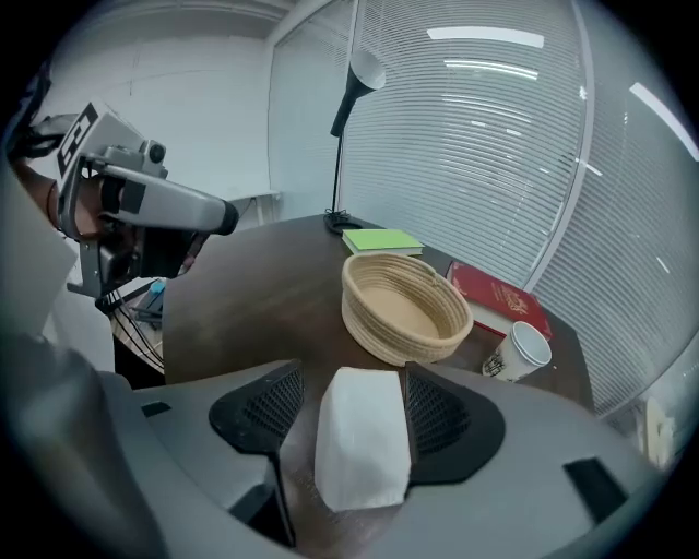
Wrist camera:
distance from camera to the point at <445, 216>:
60.7cm
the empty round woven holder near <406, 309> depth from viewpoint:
29.5cm
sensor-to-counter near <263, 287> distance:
31.9cm
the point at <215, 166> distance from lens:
107.5cm
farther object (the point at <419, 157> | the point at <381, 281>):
the point at <419, 157>
